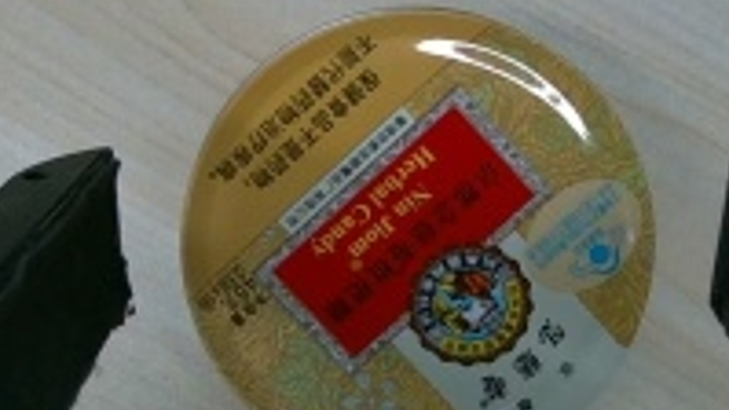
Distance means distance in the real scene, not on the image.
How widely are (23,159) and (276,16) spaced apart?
5.1cm

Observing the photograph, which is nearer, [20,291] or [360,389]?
[20,291]

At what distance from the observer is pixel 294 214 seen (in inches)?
4.59

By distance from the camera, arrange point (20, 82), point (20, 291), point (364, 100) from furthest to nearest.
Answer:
point (20, 82) > point (364, 100) > point (20, 291)

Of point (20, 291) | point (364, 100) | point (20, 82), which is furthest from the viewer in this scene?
point (20, 82)

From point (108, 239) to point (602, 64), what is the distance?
0.091m

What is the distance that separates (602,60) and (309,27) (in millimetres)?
52

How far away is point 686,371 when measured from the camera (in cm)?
14.7

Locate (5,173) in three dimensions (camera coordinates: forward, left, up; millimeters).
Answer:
(137, 63, 6)

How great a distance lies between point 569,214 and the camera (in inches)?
4.65

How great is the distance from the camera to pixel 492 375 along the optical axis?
121 mm

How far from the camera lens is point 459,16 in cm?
11.3

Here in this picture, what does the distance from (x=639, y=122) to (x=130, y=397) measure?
10.3 cm

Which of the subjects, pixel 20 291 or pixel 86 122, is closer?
pixel 20 291

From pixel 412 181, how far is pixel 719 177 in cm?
6.2

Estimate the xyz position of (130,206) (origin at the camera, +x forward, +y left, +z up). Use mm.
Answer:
(139, 41, 0)

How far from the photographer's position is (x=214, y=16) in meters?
0.135

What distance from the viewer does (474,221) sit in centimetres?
11.8

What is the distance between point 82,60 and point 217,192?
4.1 centimetres

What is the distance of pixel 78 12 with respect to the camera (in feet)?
0.439

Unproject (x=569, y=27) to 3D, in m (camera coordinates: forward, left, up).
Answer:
(0.138, -0.036, 0.031)

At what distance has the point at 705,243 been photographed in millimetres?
144
